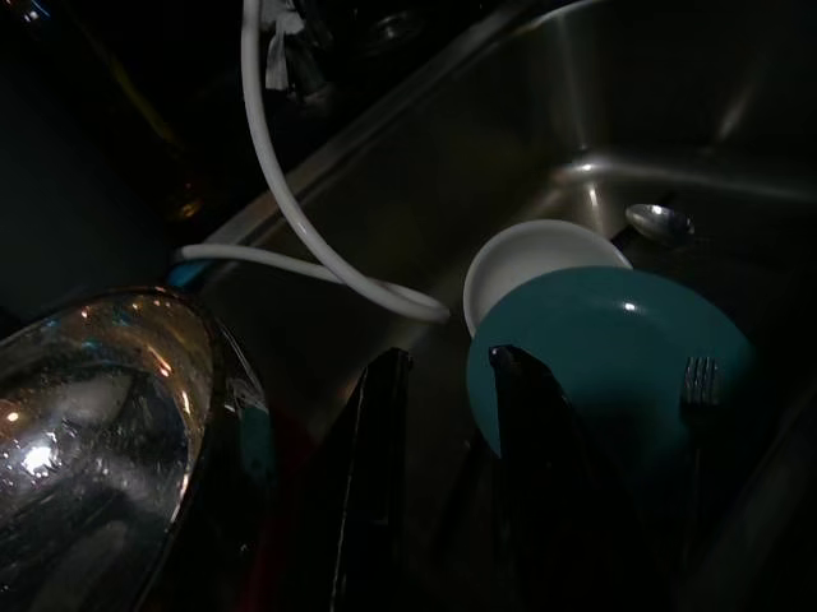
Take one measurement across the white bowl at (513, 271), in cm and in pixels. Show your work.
Real span ≈ 13.1 cm
Edge pixels: (464, 293), (598, 235)
Span in pixels = √((598 - 464)² + (293 - 235)²) = 146 px
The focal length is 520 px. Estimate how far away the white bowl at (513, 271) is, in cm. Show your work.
Depth = focal length · real span / span in pixels = 520 · 13.1 / 146 = 46.7 cm
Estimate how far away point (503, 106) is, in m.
0.499
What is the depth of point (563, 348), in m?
0.408
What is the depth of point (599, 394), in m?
0.384
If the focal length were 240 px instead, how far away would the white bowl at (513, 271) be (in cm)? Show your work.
Depth = focal length · real span / span in pixels = 240 · 13.1 / 146 = 21.5 cm
